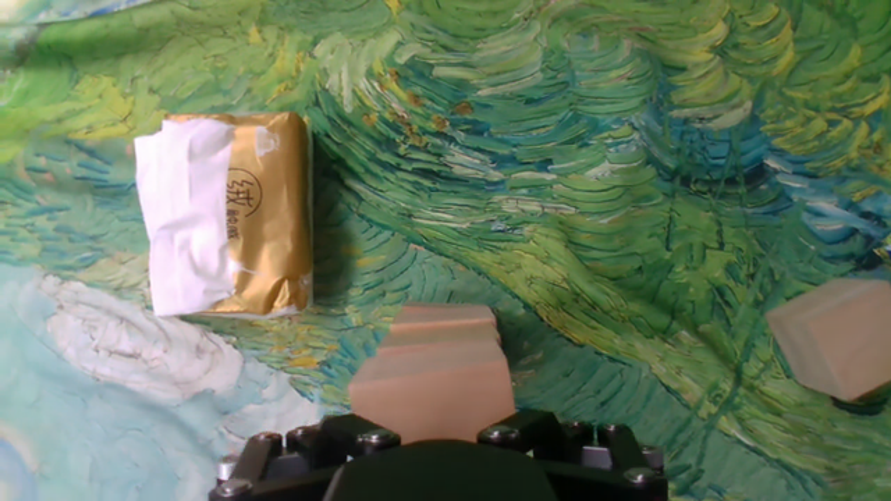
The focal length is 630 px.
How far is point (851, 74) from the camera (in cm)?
47.4
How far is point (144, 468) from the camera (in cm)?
46.2
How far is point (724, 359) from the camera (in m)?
0.47
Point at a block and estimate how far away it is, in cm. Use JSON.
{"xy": [830, 326], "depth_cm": 41.5}
